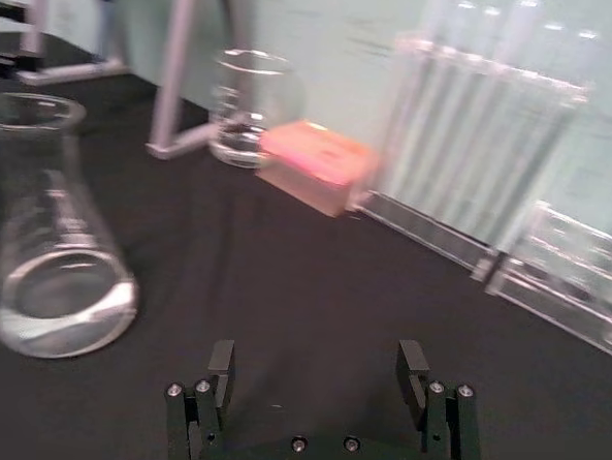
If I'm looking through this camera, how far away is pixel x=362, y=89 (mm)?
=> Its depth is about 463 millimeters.
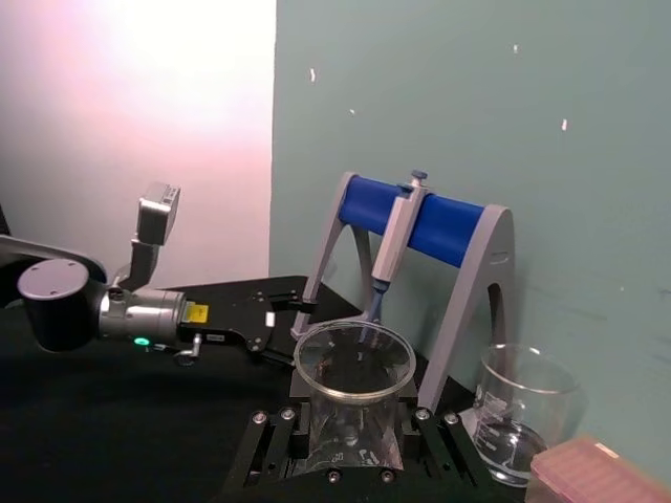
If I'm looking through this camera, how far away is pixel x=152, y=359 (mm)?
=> Its depth is about 581 millimeters.
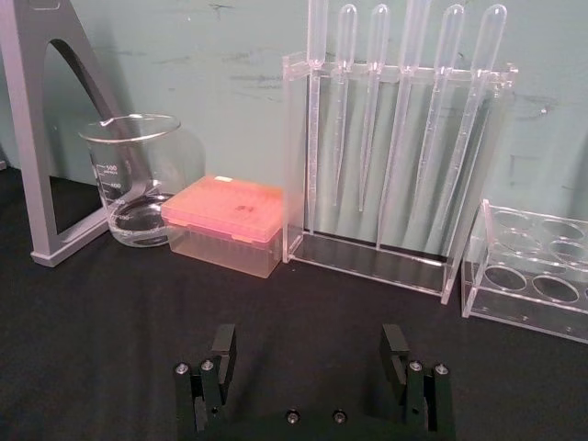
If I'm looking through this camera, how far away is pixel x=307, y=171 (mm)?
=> Its depth is about 361 millimeters.
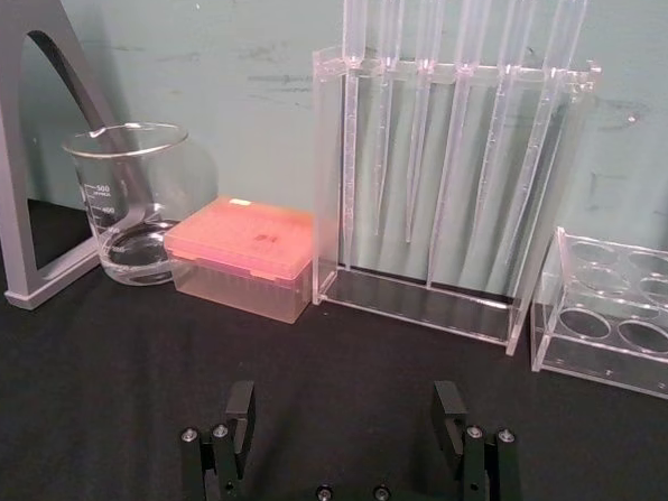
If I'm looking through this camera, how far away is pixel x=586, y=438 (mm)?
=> Its depth is about 249 millimeters.
